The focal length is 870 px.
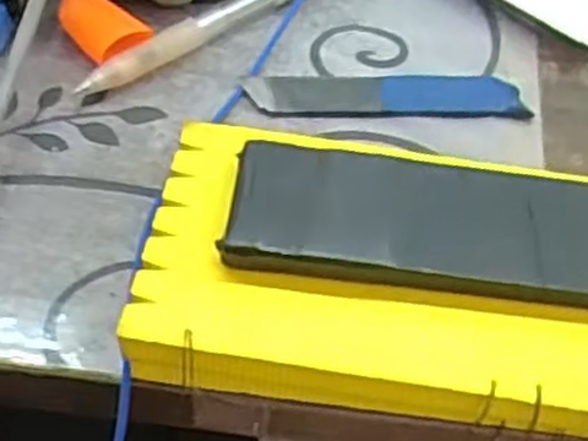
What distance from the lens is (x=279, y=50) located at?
1.074 ft

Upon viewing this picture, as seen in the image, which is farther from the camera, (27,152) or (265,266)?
(27,152)

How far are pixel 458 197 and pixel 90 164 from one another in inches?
4.88

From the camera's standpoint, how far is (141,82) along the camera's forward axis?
31.3cm

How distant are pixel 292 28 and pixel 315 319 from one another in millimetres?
142

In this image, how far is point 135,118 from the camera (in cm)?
30.8

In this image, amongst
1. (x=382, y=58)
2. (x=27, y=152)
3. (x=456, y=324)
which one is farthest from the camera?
(x=382, y=58)

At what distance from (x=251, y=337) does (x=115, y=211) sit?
0.256 ft

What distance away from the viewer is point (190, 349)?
0.749ft

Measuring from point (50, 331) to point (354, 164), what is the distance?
0.332 feet

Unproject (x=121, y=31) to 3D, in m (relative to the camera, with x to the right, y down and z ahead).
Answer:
(-0.062, -0.069, 0.318)

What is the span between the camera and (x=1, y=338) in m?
0.255

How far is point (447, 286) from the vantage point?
0.236 m

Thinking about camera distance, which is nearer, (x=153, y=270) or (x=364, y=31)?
(x=153, y=270)

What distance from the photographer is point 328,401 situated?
0.792 ft

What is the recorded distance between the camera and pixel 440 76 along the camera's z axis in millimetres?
320

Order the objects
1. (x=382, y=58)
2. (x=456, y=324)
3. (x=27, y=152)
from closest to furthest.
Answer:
(x=456, y=324) < (x=27, y=152) < (x=382, y=58)

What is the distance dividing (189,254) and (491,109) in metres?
0.132

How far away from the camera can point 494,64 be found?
327 millimetres

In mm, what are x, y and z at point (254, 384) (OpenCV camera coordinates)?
(-11, 44, 238)

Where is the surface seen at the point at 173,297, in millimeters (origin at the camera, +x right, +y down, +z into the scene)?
(-32, 20, 236)

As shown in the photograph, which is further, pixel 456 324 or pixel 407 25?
pixel 407 25

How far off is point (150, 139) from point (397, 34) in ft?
0.342
